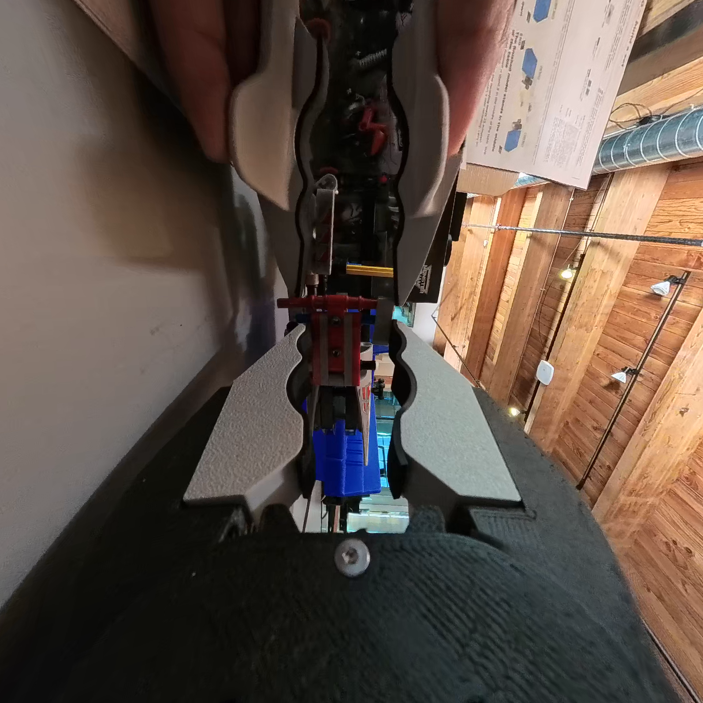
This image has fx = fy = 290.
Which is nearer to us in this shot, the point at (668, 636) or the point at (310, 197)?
The point at (310, 197).

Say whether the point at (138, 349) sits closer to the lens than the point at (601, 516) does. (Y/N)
Y.

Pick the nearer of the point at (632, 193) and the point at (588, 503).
The point at (632, 193).

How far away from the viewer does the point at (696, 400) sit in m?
2.1 m.

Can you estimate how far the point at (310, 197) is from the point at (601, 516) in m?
3.7 m.

